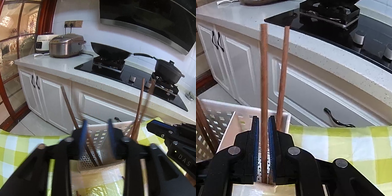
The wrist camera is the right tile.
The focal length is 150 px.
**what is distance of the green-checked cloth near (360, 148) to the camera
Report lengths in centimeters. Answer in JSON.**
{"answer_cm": 30.4}

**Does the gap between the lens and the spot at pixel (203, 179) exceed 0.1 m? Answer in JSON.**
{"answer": false}

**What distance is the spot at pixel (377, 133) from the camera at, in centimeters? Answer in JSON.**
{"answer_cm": 32.9}

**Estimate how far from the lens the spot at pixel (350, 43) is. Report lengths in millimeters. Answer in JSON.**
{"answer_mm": 416}

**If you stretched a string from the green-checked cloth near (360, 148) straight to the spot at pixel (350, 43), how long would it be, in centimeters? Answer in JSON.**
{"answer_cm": 29.2}

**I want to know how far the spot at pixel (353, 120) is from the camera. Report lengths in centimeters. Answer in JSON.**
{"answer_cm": 45.8}

